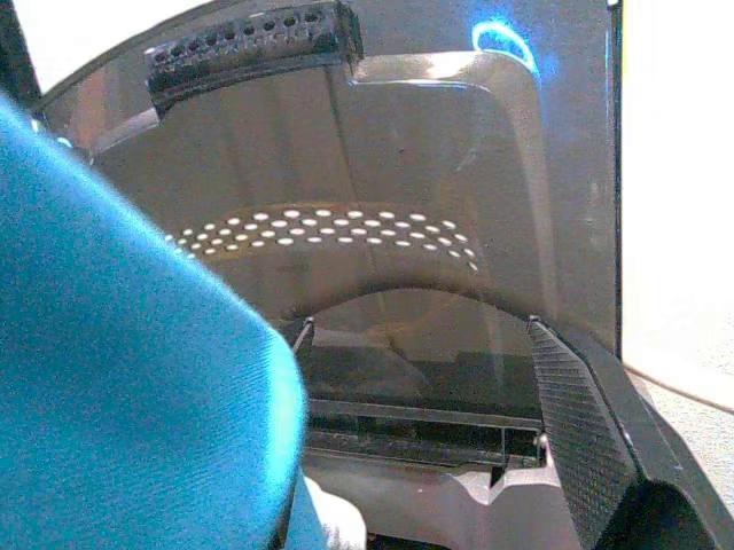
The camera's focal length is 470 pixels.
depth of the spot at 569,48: 8.5 inches
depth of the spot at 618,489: 2.7 inches
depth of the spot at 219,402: 3.0 inches
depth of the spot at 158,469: 2.7 inches
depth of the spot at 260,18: 10.3 inches
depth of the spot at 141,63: 11.8 inches
